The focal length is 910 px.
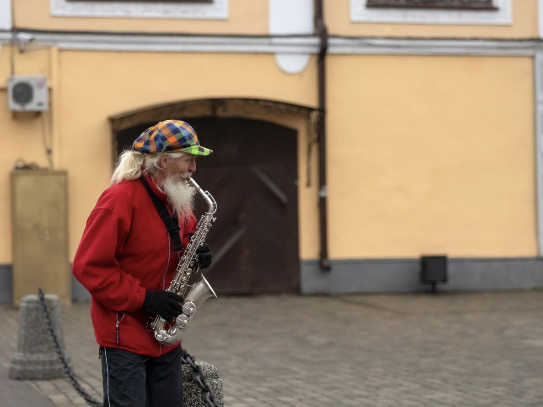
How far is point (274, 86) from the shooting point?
14614 mm

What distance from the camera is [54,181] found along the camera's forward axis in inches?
530

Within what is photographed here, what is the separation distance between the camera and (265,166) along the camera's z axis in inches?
579

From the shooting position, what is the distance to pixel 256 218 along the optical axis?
14717 millimetres

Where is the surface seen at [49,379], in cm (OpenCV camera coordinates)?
(-198, 157, 811)

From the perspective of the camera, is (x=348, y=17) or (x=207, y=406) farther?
(x=348, y=17)

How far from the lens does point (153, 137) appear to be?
416cm

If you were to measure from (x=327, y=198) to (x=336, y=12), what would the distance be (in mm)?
2998

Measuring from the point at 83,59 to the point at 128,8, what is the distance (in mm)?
1061

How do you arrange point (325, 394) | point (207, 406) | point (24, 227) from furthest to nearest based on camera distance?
point (24, 227), point (325, 394), point (207, 406)

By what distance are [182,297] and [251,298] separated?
1047 centimetres

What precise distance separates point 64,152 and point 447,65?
6357 millimetres

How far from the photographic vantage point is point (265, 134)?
48.2 feet

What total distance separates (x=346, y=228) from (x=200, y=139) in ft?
9.08

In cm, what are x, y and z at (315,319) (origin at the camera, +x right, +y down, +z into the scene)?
(58, 154, 1211)

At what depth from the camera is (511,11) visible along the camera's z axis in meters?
15.3

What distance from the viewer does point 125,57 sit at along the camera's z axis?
1406 cm

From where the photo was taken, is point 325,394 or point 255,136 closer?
point 325,394

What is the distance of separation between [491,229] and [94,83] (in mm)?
6884

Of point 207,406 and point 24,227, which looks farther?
point 24,227

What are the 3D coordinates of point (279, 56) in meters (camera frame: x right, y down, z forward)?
(0.12, -2.34, 14.60)

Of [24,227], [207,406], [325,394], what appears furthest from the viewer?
[24,227]

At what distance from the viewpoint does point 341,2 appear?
14.7 metres
